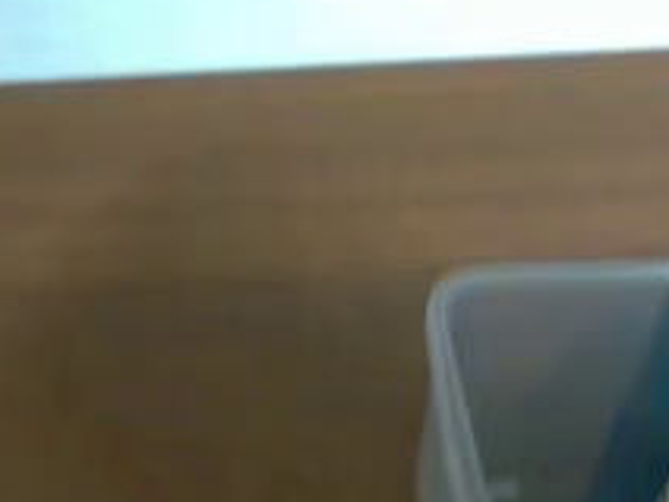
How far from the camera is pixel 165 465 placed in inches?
15.36

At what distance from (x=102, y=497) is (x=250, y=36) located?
0.289 meters

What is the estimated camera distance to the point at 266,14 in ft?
1.848

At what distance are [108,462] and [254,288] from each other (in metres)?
0.108

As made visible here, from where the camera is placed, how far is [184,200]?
0.494 metres

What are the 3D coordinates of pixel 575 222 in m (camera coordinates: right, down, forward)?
(0.106, -0.014, 0.506)

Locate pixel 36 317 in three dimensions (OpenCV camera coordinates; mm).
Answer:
(-130, 29, 433)

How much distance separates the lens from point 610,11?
609 millimetres

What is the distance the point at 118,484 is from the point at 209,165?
187 mm

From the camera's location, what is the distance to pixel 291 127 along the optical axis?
21.30 inches

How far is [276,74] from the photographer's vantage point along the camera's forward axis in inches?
22.52

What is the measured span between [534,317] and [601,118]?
240 millimetres

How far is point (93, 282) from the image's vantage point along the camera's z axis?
1.481 ft

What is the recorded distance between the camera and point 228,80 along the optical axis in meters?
0.567

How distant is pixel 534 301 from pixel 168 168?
22.4cm

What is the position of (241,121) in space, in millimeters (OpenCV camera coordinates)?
(-50, -68, 540)

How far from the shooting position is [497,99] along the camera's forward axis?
57.1 centimetres
